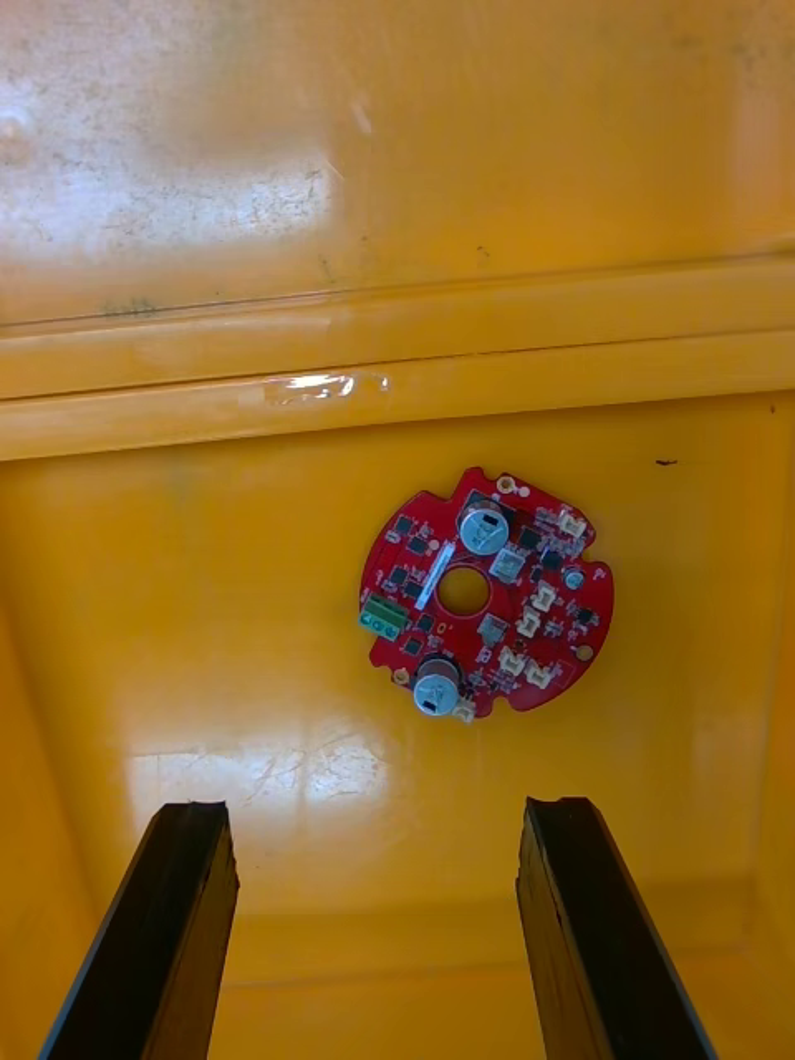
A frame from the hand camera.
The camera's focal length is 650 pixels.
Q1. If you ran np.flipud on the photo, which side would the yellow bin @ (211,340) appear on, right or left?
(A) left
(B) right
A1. (A)

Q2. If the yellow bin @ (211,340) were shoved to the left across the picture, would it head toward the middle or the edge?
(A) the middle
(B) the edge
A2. (B)

